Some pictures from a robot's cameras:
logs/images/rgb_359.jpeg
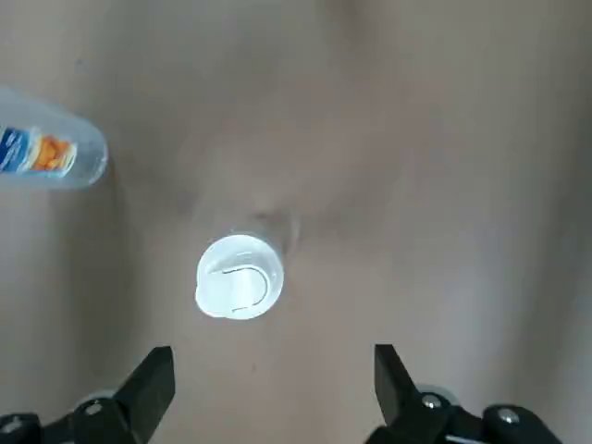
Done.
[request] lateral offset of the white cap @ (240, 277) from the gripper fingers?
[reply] left 0.026 meters
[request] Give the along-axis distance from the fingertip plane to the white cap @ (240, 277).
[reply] 0.064 meters
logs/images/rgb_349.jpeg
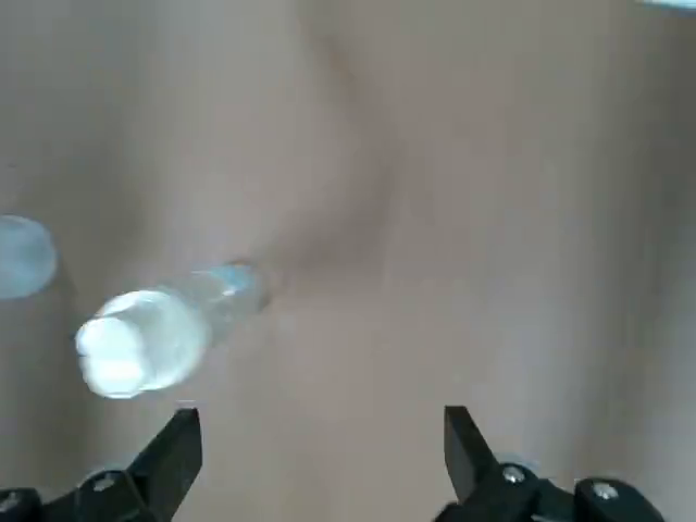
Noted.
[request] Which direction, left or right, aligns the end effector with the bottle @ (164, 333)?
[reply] left
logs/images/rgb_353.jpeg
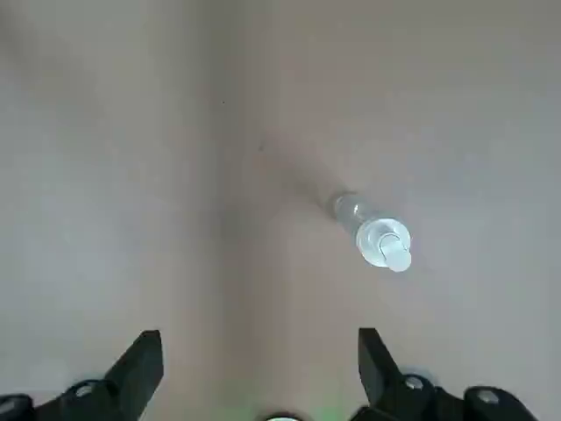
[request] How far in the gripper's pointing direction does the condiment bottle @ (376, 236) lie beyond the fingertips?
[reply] 0.239 meters
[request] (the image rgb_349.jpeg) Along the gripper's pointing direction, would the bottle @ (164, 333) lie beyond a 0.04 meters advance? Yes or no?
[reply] yes
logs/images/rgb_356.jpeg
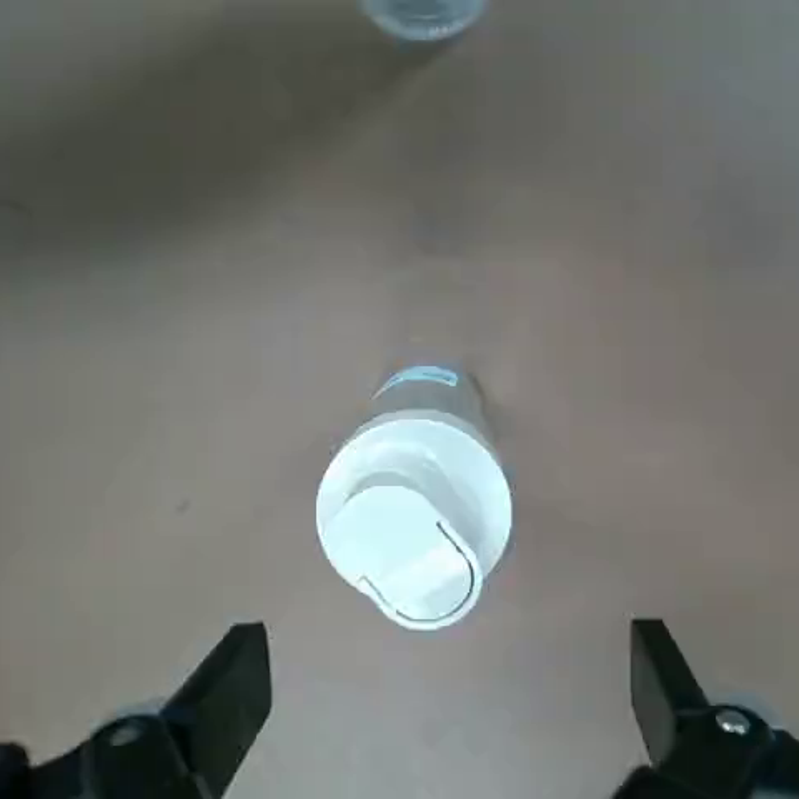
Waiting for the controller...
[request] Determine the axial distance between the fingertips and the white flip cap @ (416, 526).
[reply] 0.012 meters
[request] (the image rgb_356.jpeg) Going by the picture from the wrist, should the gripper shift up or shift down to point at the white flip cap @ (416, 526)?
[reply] up
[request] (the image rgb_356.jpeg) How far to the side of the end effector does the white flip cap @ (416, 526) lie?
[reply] left 0.011 meters
